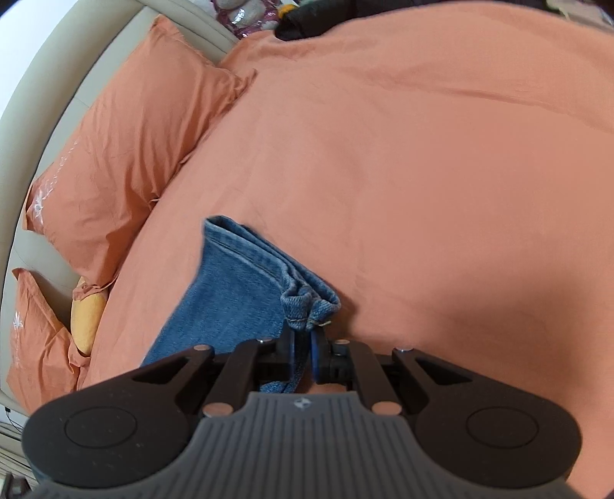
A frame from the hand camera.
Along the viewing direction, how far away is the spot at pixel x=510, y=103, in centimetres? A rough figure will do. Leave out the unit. 14
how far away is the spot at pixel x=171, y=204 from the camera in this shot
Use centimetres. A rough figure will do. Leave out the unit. 46
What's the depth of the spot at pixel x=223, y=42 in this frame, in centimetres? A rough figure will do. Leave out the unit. 67
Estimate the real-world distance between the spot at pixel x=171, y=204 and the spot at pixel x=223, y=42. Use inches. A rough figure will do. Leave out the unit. 24
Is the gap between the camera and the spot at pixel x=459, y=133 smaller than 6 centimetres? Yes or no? No
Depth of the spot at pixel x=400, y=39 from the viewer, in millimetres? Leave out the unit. 231
